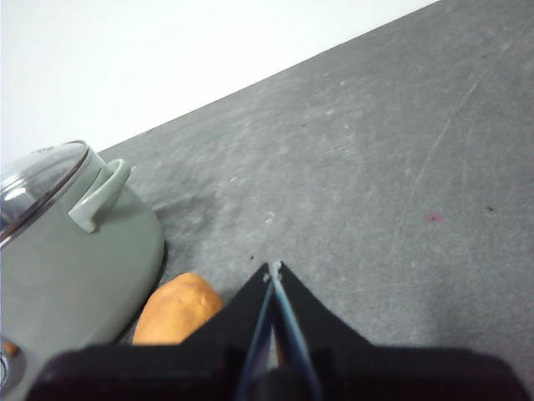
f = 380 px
If the camera fired its flash, would the oval orange-brown potato @ 184,302 catch more of that light than the lid @ 32,179?
Options: no | yes
Answer:
yes
If someone denied that the oval orange-brown potato @ 184,302 is farther from the camera than the lid @ 32,179, would they be wrong or right?
Options: wrong | right
Answer:
right
If I pad the canvas so the oval orange-brown potato @ 184,302 ends up centred, which side needs no padding, right or left?
Options: left | right
Answer:
right
Treating the image as a 2D array with row 0 at the bottom, is the lid @ 32,179 in a higher-numbered row than the oval orange-brown potato @ 184,302?
Options: yes | no
Answer:
yes
